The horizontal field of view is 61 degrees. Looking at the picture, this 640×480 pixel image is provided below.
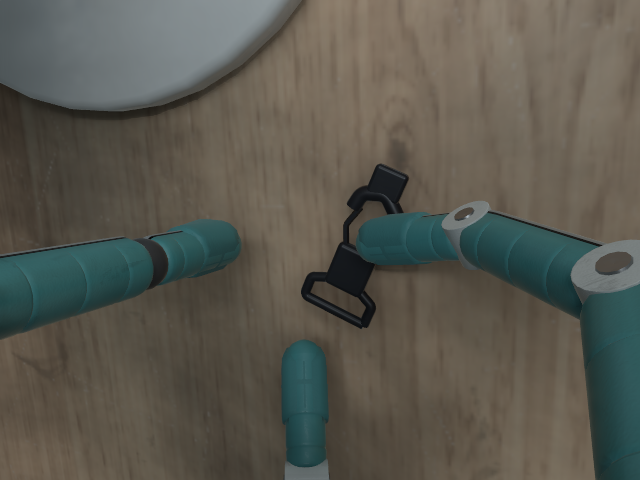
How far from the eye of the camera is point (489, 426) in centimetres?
19.8

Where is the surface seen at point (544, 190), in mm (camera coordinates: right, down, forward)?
(72, -16, 175)

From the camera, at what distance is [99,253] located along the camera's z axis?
0.372 ft

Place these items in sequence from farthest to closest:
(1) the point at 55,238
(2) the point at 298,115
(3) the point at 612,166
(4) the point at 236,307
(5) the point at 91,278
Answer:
(1) the point at 55,238
(4) the point at 236,307
(2) the point at 298,115
(3) the point at 612,166
(5) the point at 91,278

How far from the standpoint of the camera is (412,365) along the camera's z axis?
20.2cm

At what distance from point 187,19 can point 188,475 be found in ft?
0.633

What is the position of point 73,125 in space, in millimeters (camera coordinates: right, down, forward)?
(-102, -47, 226)

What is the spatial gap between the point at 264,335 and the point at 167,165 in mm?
78

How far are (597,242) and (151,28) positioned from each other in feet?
0.504

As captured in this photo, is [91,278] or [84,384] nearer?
[91,278]

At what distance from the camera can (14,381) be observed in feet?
0.888

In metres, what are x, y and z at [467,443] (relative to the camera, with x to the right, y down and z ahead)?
(0.055, 0.075, 0.202)

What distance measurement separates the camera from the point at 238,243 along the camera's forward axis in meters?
0.167

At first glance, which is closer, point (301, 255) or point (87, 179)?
point (301, 255)

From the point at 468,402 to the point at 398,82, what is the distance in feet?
0.381

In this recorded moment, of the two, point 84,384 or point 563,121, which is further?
point 84,384

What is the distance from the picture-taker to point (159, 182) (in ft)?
0.719

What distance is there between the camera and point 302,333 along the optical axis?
21.4 cm

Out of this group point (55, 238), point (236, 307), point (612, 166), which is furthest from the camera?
point (55, 238)

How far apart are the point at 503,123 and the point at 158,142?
5.08 inches

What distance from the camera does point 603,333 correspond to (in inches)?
3.08

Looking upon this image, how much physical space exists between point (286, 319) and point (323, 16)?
0.112 m

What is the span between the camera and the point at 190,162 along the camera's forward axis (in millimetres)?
213
